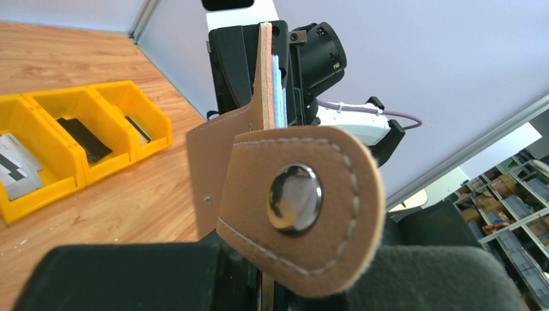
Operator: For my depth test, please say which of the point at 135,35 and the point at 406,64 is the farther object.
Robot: The point at 135,35.
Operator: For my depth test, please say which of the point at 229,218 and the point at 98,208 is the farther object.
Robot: The point at 98,208.
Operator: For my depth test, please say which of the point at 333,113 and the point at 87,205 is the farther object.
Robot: The point at 87,205.
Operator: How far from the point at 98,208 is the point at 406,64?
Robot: Approximately 31.5 in.
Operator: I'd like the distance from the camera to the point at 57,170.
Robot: Approximately 19.0 in.
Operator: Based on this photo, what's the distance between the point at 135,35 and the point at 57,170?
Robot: Approximately 27.1 in.
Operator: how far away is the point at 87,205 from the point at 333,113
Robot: Approximately 18.2 in.
